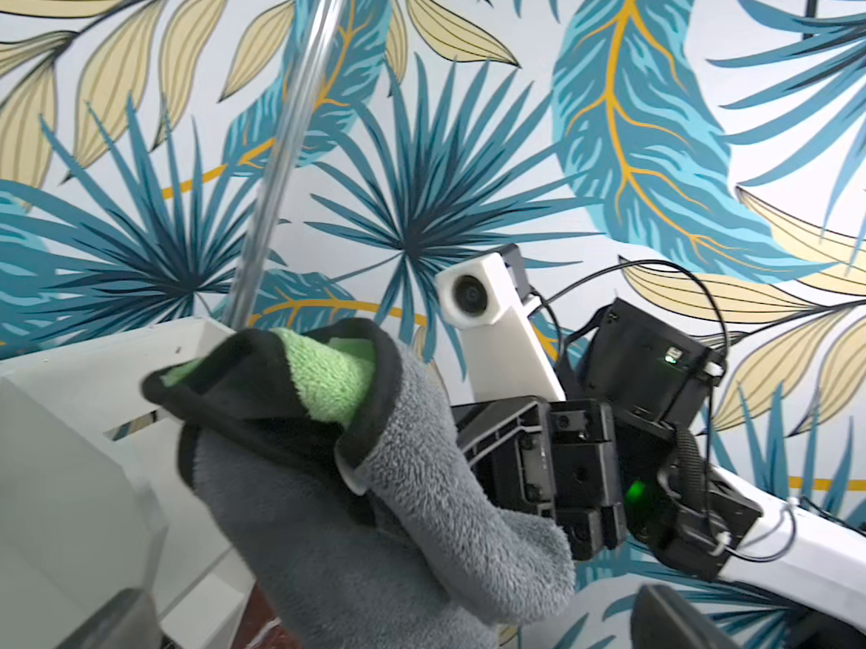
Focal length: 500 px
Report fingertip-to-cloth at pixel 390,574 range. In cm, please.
~8.9 cm

